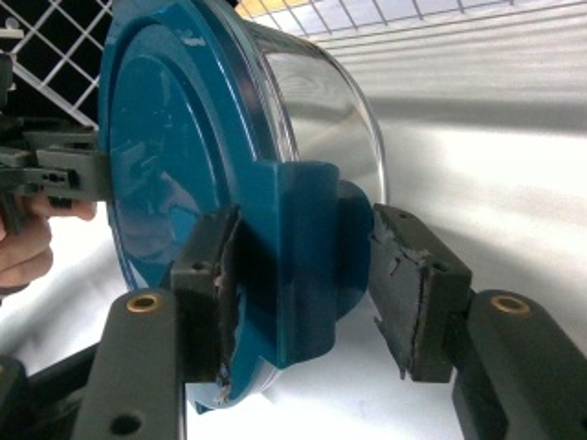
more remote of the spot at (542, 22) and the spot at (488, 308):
spot at (542, 22)
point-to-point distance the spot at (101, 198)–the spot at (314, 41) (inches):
8.1
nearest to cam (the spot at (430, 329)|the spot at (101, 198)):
spot at (430, 329)
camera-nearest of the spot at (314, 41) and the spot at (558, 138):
spot at (558, 138)
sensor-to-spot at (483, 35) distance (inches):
8.2
